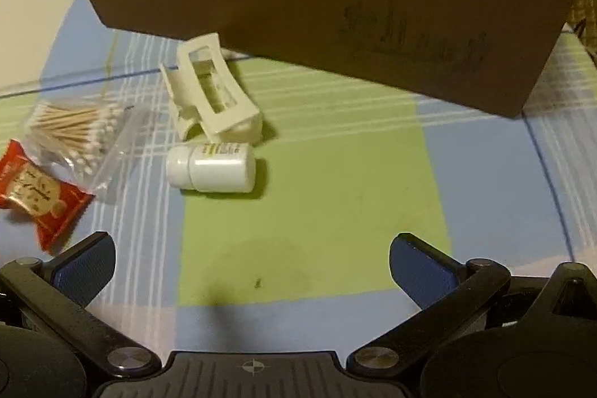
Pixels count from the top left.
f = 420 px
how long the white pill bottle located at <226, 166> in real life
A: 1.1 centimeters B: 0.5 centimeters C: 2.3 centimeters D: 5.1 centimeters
D

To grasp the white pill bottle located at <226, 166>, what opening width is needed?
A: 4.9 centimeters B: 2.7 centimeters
B

